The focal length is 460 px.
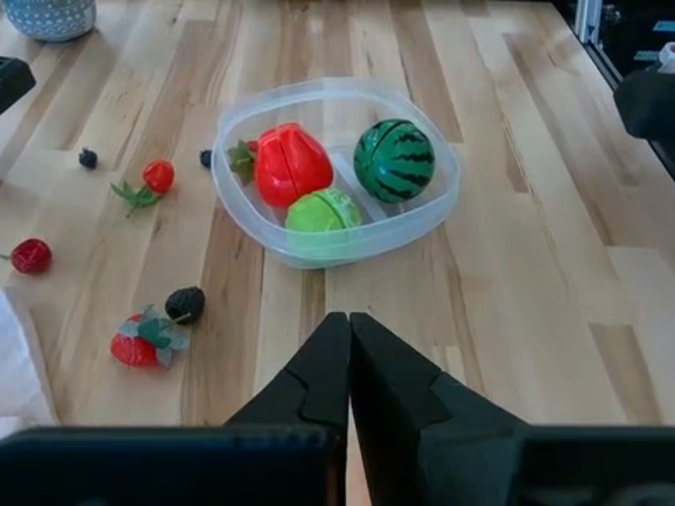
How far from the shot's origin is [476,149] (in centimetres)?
43.4

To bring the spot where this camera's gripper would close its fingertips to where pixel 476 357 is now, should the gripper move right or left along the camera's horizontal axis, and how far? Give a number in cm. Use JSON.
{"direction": "right", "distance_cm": 8.5}

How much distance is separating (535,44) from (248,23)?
353mm

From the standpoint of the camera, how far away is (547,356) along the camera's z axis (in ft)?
1.003

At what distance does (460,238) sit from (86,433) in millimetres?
350

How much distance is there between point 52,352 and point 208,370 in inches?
3.97

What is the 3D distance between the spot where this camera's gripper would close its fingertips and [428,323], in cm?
21.3

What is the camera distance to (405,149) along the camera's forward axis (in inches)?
12.64

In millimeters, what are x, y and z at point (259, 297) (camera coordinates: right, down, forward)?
(-55, 31, 315)

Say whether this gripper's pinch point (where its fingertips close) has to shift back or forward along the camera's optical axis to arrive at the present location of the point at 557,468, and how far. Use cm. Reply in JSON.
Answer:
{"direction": "back", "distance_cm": 7.3}

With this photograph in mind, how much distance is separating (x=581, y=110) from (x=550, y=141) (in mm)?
73

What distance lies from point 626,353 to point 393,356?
29.9 cm

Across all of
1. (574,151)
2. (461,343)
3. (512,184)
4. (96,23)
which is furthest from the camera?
(96,23)

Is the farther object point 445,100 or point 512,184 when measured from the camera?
point 445,100

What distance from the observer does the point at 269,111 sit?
44.2 centimetres

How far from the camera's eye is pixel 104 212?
1.152 feet

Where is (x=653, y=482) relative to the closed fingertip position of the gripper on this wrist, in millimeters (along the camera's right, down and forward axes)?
(21, -2, -72)

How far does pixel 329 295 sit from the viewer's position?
320mm

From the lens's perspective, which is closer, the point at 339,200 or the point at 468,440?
the point at 468,440

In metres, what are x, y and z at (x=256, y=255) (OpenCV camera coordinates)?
(-0.061, 0.002, 0.337)

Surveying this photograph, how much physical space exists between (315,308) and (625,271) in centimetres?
23.8

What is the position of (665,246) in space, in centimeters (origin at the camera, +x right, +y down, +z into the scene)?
(26.2, -0.5, 37.5)

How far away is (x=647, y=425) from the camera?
283 mm

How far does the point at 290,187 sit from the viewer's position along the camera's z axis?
0.324 m

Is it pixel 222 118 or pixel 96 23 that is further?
pixel 96 23

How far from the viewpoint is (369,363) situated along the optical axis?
81mm

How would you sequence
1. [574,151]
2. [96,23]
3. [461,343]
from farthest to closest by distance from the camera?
[96,23], [574,151], [461,343]
